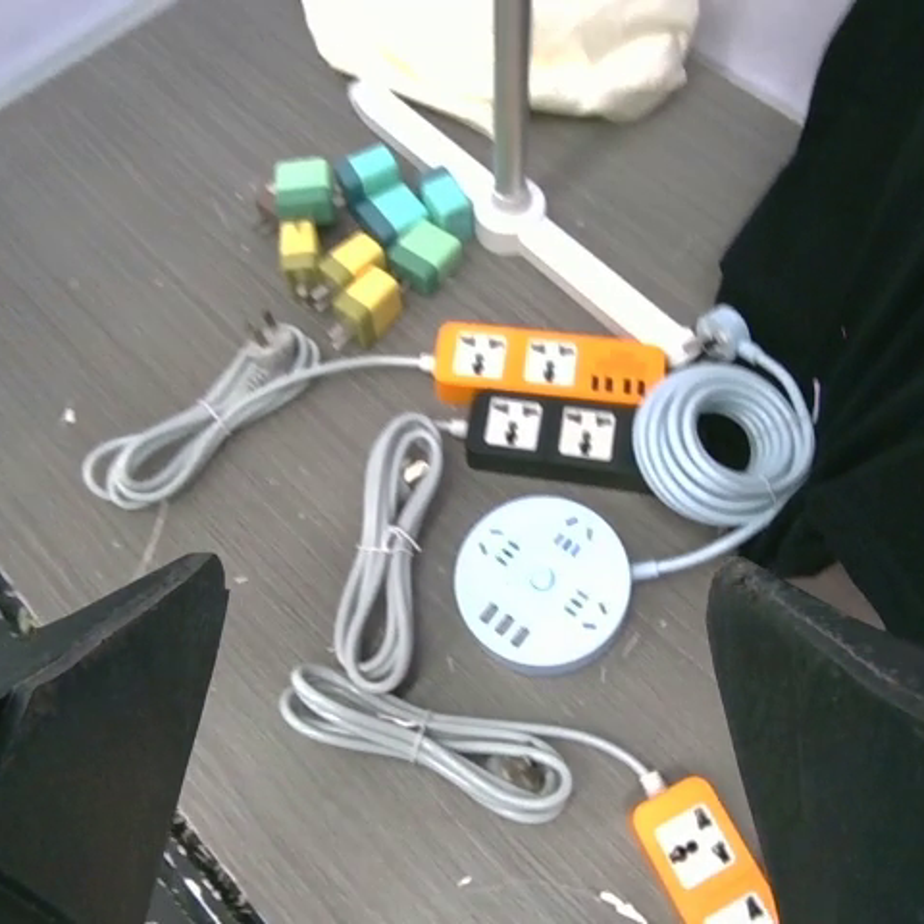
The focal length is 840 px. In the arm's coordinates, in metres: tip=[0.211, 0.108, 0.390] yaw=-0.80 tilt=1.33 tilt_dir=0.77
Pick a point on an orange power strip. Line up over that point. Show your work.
Orange power strip: pixel (518, 360)
Going straight down, the gripper lands at: (481, 776)
Offset right in the image ≈ 0.027 m
Offset up in the image ≈ 0.272 m
Image right, in the arm's axes = (cos(yaw), sin(yaw)) = (cos(-0.80), sin(-0.80)) = (0.697, -0.717)
Image up, in the arm's axes = (-sin(yaw), cos(yaw)) = (0.717, 0.697)
Move = offset right × image right + offset up × image up = 0.027 × (0.697, -0.717) + 0.272 × (0.717, 0.697) = (0.214, 0.170) m
Goal = tip + move = (0.211, 0.108) + (0.214, 0.170) = (0.425, 0.278) m
Length of the move = √(0.214² + 0.170²) = 0.273 m
Lined up already (within 0.02 m)? 0.273 ≥ 0.02, so no
